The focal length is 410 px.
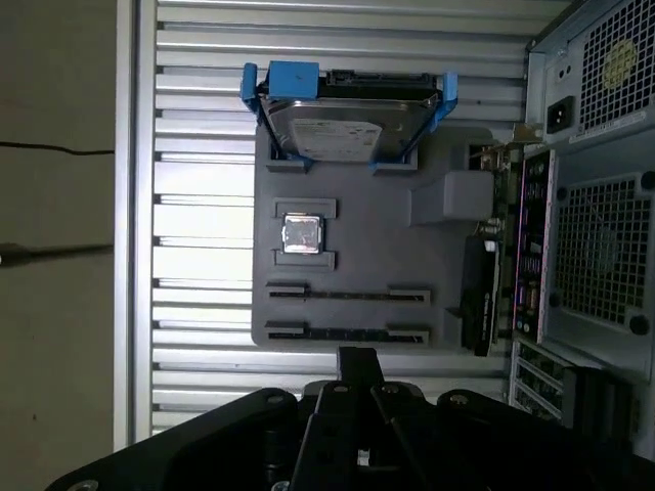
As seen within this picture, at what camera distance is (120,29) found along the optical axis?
1.191ft

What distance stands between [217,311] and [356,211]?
0.16 meters

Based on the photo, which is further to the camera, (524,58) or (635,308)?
(524,58)

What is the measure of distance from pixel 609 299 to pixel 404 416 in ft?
0.73

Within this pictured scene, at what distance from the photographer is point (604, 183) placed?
259 millimetres

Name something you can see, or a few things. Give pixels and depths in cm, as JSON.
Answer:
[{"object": "green board", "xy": [501, 194], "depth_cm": 30.0}]

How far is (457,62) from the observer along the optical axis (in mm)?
370

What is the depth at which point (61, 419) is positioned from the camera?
1193 mm

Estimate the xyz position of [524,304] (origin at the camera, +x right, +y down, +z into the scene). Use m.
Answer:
(0.171, 0.047, 0.351)

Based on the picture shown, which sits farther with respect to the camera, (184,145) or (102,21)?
(102,21)

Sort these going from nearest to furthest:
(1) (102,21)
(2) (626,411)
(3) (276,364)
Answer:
(2) (626,411) → (3) (276,364) → (1) (102,21)

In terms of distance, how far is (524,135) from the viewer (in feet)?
0.82

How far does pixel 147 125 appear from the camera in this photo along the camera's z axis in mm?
368

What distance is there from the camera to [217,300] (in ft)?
1.24

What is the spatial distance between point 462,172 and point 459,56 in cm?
19.6

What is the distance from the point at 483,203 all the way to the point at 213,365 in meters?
0.28

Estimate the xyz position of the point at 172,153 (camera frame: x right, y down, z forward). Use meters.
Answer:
(-0.144, -0.089, 0.372)

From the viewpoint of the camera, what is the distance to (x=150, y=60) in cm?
36.7
